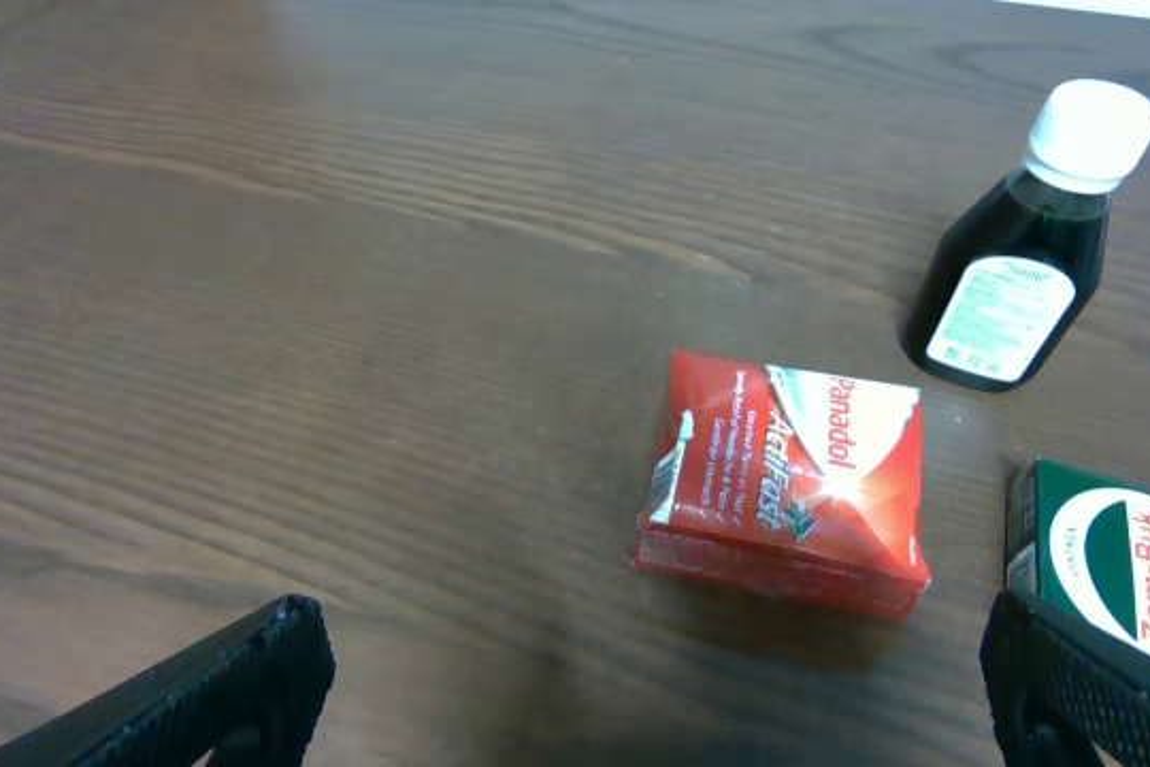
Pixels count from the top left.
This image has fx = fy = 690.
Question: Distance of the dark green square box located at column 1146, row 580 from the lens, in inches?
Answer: Somewhere near 7.7 inches.

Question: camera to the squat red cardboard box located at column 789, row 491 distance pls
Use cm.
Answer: About 20.5 centimeters from the camera.

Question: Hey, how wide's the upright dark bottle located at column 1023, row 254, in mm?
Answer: Maybe 44 millimeters.

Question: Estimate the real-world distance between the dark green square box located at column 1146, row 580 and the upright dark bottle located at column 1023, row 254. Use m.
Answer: About 0.104 meters.

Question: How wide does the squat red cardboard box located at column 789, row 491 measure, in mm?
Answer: I'd put it at 80 millimeters.

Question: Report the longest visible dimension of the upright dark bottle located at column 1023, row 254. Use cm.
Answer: It comes to about 11.2 centimeters.

